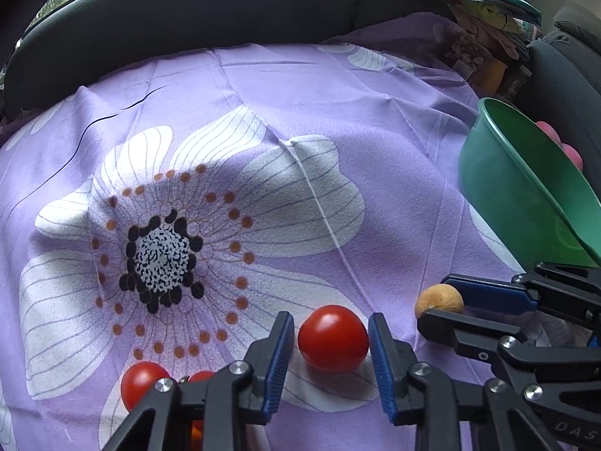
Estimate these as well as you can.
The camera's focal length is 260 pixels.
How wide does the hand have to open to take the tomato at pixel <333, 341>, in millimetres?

30

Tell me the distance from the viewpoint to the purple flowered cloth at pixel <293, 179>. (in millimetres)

137

